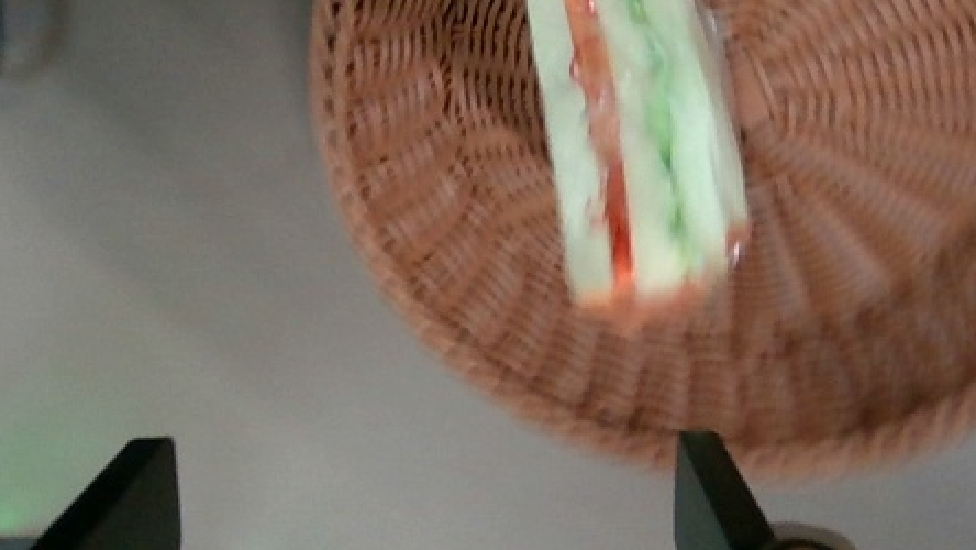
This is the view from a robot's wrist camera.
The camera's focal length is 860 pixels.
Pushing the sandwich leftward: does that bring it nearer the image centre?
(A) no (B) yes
B
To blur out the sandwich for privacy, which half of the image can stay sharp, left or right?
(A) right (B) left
B
